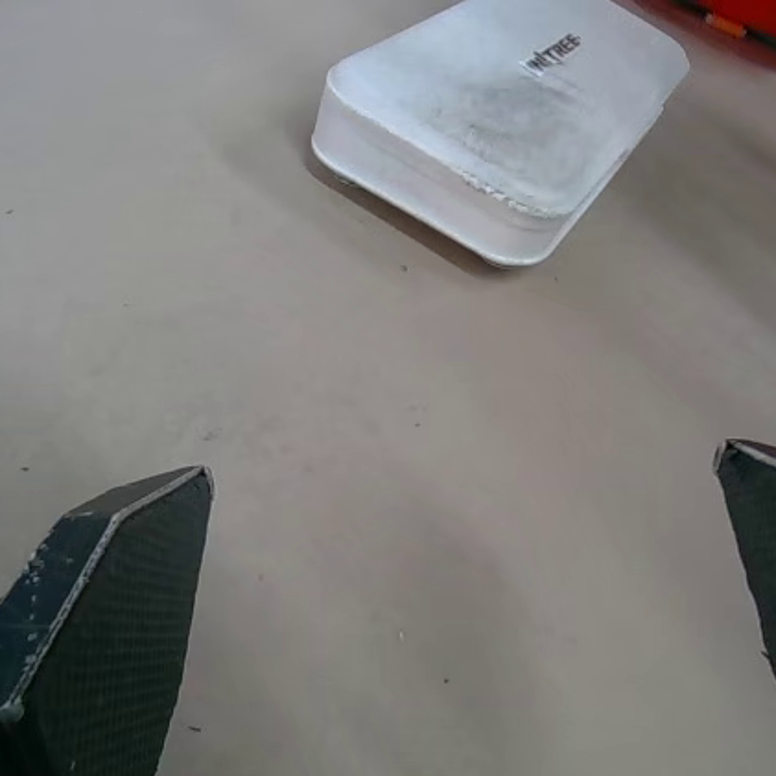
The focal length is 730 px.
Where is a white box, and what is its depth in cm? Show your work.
Location: (496, 115)
Opposite edges: (390, 38), (613, 172)
Apparent size = √((613 − 390)² + (172 − 38)²) = 260 px
Real size ≈ 7.9 cm
Depth = focal length × real size / apparent size = 730 × 7.9 / 260 = 22.2 cm
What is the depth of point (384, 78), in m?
0.206
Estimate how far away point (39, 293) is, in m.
0.166
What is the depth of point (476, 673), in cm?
14.1
